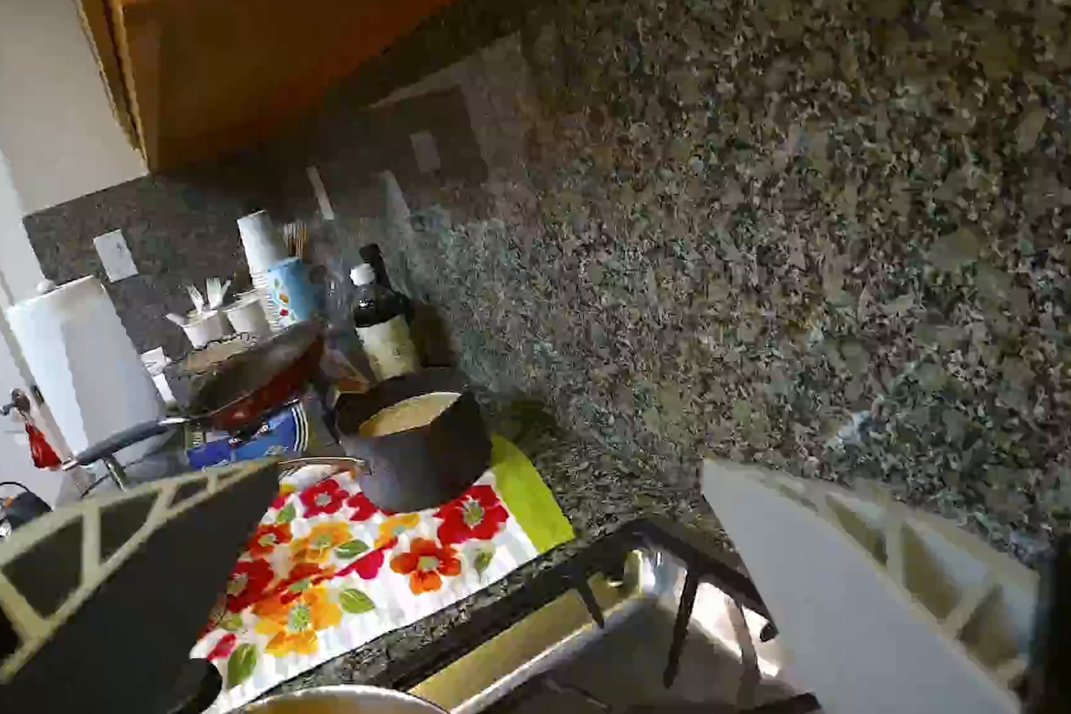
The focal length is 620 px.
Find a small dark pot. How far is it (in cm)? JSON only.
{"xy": [425, 464], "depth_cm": 59.0}
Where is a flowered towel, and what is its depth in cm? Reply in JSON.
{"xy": [334, 573], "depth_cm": 54.1}
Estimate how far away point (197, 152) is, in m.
1.33
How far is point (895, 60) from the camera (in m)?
0.25
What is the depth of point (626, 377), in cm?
54.3
